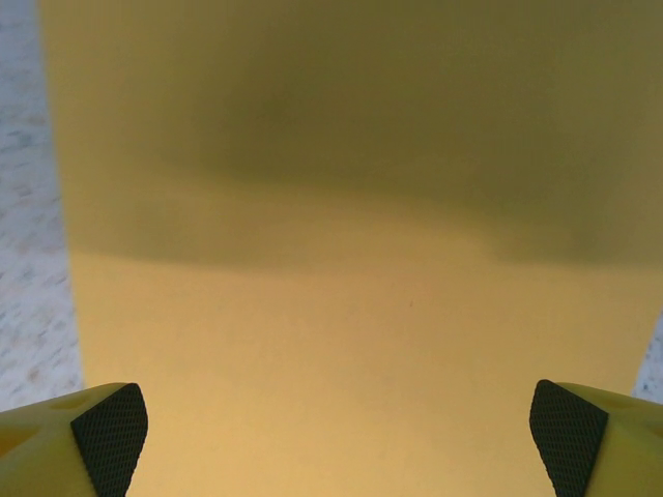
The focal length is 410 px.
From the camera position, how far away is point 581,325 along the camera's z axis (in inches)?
5.15

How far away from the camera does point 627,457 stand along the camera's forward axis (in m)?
0.064

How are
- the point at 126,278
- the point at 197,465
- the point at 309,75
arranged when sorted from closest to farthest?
1. the point at 309,75
2. the point at 126,278
3. the point at 197,465

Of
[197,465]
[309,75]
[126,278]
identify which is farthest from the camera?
[197,465]

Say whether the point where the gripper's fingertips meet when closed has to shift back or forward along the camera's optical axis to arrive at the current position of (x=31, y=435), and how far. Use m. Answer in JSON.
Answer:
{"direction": "back", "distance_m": 0.024}

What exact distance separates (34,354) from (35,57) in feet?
0.315

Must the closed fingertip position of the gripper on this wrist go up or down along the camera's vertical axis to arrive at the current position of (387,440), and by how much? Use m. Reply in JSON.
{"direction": "down", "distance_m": 0.034}

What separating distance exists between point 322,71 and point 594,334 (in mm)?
119

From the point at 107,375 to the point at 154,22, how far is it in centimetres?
11.4

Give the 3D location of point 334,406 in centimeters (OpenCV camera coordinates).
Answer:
(0.0, 5.4, 14.3)

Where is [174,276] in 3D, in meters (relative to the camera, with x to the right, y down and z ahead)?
(-0.050, 0.008, 0.129)

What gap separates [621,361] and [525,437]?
0.043m

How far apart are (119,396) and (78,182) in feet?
0.229

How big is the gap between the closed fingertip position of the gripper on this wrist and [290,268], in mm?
47

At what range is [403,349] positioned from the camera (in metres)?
0.135

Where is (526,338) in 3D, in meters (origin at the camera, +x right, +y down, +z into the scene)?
(0.064, 0.028, 0.133)

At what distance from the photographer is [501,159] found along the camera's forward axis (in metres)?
0.115

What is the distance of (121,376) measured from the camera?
14.1cm

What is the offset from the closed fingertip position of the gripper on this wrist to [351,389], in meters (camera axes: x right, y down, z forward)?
(0.005, 0.013, 0.048)

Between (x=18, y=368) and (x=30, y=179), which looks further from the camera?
(x=18, y=368)

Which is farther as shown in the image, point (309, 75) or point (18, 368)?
point (18, 368)

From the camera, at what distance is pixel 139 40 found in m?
0.107

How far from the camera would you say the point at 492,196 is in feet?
0.387

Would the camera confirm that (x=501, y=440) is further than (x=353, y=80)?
Yes

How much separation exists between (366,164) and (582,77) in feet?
0.203

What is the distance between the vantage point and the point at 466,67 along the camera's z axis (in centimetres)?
10.7

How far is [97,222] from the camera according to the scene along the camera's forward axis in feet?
0.405
